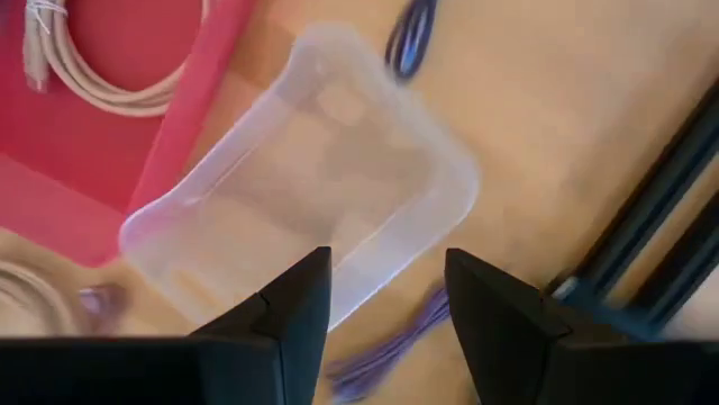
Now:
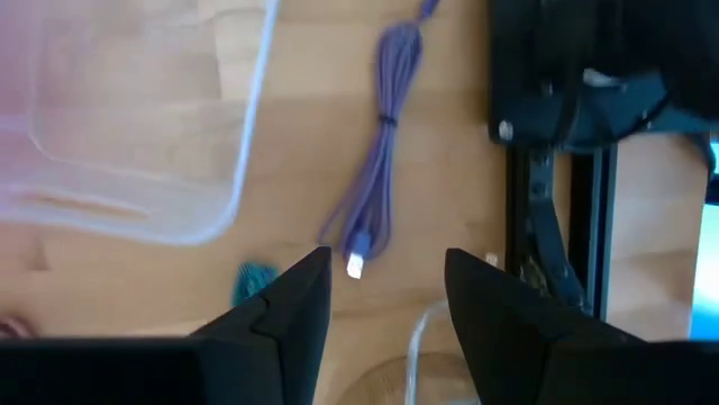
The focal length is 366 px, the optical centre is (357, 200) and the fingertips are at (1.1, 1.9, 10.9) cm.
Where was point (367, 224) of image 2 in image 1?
[360, 381]
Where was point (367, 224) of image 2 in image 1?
[360, 381]
